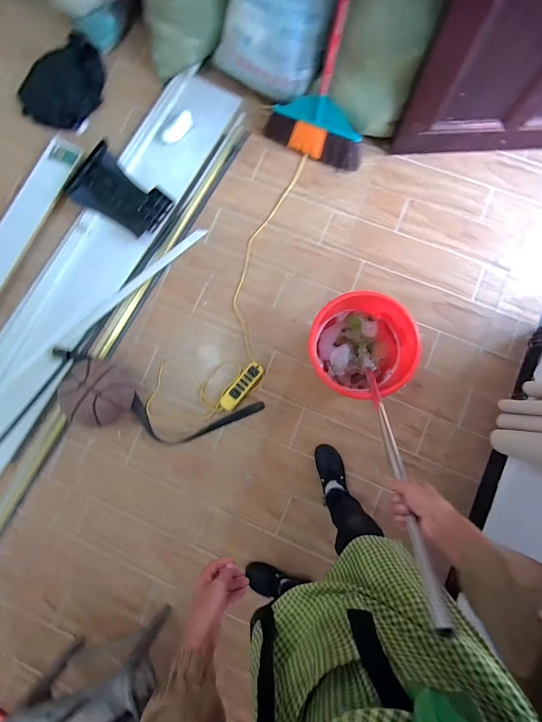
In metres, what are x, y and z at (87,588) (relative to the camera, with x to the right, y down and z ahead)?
(-0.636, 0.785, 1.141)

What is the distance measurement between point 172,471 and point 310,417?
541mm

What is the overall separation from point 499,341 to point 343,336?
60.1cm

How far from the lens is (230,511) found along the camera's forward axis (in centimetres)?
118.1

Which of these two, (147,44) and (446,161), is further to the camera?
(147,44)

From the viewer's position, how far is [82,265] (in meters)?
1.326

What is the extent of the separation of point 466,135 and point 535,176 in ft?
1.083

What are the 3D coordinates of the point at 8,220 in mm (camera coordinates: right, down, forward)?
(-1070, -575, 1348)

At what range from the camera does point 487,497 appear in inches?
43.15

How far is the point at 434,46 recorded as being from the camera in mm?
949

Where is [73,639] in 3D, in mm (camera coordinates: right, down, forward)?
(-665, 941, 1113)

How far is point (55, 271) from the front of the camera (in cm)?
132.5

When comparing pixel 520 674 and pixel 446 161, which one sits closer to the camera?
pixel 520 674

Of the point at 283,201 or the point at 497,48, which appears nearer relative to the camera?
the point at 497,48

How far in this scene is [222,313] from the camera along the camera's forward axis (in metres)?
1.248

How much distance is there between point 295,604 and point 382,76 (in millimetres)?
1504

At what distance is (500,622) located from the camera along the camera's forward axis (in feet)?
1.105

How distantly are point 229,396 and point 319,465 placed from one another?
397 millimetres

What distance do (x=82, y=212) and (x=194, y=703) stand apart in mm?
1539

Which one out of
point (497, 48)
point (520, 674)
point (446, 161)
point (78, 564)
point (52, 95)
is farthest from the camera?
point (52, 95)

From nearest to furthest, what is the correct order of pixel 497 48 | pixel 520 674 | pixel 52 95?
pixel 520 674
pixel 497 48
pixel 52 95

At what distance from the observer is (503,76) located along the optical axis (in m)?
1.024

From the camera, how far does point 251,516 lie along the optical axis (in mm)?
1173
